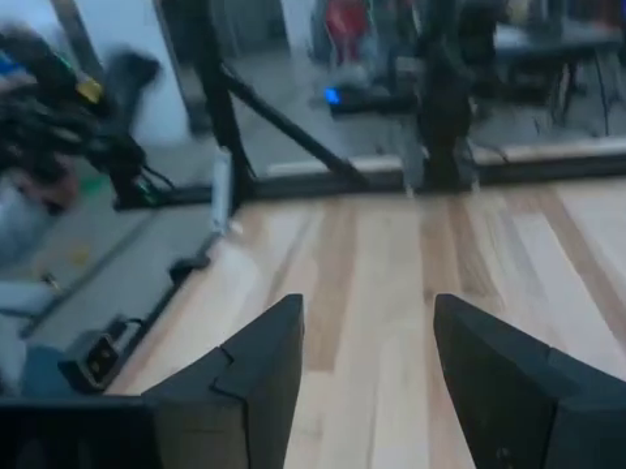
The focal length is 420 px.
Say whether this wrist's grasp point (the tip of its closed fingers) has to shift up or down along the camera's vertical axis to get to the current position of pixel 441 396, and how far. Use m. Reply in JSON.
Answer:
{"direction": "down", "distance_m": 0.122}

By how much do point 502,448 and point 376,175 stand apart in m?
0.709

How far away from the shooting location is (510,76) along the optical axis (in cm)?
46.9

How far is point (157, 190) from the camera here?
88.1 cm

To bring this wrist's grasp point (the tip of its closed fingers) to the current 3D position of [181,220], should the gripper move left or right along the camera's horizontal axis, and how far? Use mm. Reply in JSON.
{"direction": "left", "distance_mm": 252}

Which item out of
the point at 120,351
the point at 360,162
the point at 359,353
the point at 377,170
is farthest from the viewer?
the point at 360,162

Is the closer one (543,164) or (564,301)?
(564,301)

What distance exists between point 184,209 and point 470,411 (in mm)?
799

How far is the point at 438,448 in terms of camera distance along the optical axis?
0.321 m

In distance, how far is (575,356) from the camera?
37.3 centimetres

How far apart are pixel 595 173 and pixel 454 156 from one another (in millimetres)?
226

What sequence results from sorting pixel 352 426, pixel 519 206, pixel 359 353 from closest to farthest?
pixel 352 426
pixel 359 353
pixel 519 206

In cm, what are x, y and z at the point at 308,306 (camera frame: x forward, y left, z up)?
(50.2, 0.5, -8.6)

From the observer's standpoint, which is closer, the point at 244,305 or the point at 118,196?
the point at 244,305

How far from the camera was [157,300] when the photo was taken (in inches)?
22.35

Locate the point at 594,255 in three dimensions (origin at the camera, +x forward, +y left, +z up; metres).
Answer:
(0.493, -0.338, -0.026)

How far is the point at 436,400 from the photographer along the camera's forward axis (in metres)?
0.360

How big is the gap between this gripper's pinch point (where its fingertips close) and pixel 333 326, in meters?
0.366

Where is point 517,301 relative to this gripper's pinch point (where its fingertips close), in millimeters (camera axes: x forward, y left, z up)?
(339, -205, -53)

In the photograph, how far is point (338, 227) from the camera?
664mm

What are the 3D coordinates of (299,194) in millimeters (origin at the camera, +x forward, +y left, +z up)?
(778, 24, 73)

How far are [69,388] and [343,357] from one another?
274 millimetres

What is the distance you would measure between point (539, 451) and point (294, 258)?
0.545 metres

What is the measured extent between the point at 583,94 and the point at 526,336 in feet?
11.611

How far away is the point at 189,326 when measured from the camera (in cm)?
50.8

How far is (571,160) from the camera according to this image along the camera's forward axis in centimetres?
69.4
